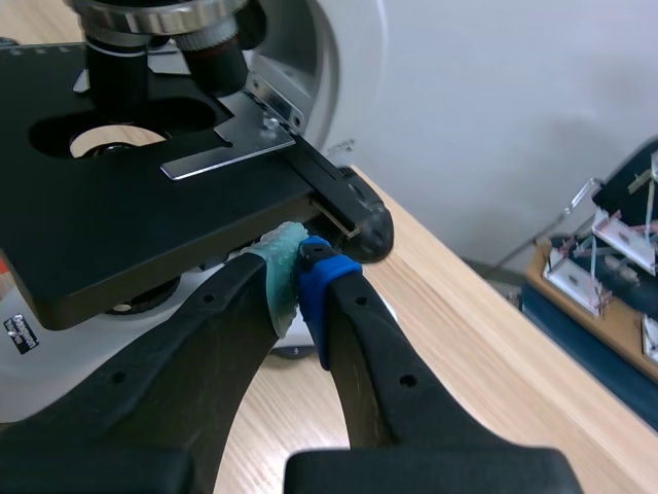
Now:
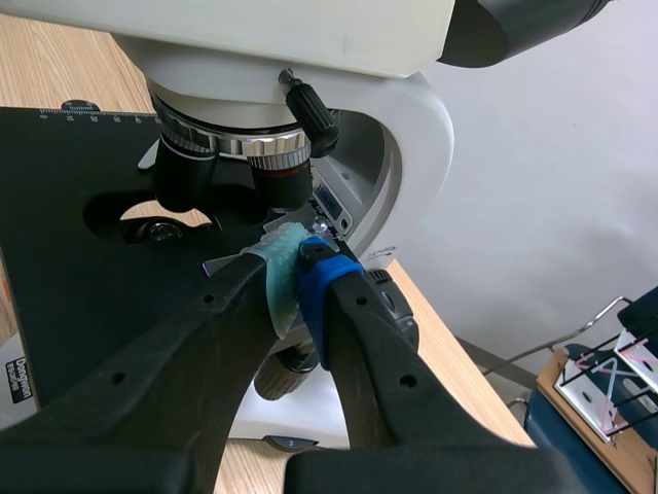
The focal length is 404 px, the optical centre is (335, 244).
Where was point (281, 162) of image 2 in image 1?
[207, 37]
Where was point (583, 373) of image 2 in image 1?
[566, 256]
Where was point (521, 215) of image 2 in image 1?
[486, 119]
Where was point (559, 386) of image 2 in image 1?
[547, 275]
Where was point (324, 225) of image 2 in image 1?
[275, 120]
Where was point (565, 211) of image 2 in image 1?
[528, 106]
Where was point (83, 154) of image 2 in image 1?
[12, 84]
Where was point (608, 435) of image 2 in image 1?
[596, 309]
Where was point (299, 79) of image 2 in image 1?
out of view
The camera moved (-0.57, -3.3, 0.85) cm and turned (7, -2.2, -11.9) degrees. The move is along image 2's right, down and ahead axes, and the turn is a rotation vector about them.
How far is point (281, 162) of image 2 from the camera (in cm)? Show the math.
Same point in image 1: (207, 37)
Lens distortion: small
Without the rotation = (207, 37) rotated by (-7, 2.2, 11.9) degrees = (268, 79)
Disparity in y = 79 − 162 = -83 px
Pixels from centre = 79 − 244 = -165 px
Depth = (focal length × move down − pixels from centre × move ahead) ÷ disparity = (404 × (-3.3) − (-165) × 0.85) ÷ (-83) = (-1333.2 − (-140.25)) ÷ (-83) = -1192.95 ÷ (-83) = 14.4 cm
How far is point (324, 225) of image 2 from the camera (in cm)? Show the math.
Same point in image 1: (275, 120)
Lens distortion: small
Without the rotation = (275, 120) rotated by (-7, 2.2, 11.9) degrees = (313, 165)
Disparity in y = 165 − 225 = -60 px
Pixels from centre = 165 − 244 = -79 px
Depth = (focal length × move down − pixels from centre × move ahead) ÷ disparity = (404 × (-3.3) − (-79) × 0.85) ÷ (-60) = (-1333.2 − (-67.15)) ÷ (-60) = -1266.05 ÷ (-60) = 21.1 cm
